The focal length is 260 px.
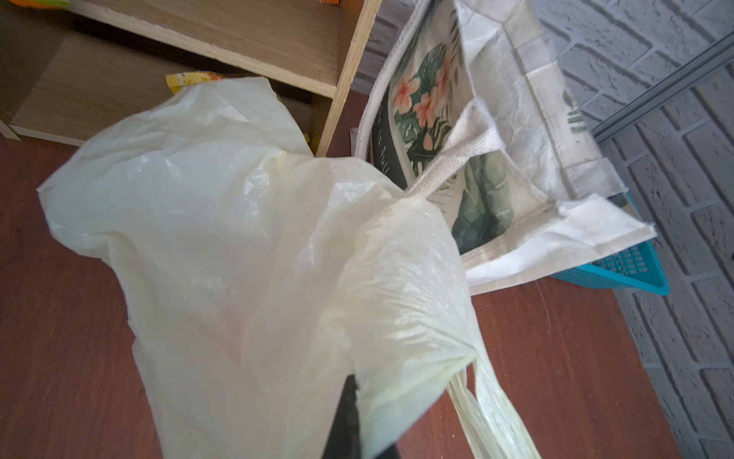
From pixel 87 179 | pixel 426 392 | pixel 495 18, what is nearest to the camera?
pixel 426 392

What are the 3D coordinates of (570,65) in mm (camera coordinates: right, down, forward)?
(430, -332, 528)

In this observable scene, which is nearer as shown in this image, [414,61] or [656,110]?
[414,61]

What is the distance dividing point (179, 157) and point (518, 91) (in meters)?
0.341

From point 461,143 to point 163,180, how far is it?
21.5 cm

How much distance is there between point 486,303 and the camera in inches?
17.05

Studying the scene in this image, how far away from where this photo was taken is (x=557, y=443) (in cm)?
38.3

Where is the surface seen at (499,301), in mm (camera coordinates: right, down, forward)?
(241, 100, 446)

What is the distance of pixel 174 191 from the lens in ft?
0.636

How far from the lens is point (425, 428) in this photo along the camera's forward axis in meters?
0.319

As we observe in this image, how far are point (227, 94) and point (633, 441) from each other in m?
0.765

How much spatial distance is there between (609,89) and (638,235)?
23.93 inches

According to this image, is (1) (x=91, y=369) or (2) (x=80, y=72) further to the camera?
(2) (x=80, y=72)

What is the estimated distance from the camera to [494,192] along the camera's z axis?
17.5 centimetres

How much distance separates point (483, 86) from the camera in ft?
1.059

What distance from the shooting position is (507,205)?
0.169 meters

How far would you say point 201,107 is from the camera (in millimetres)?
215
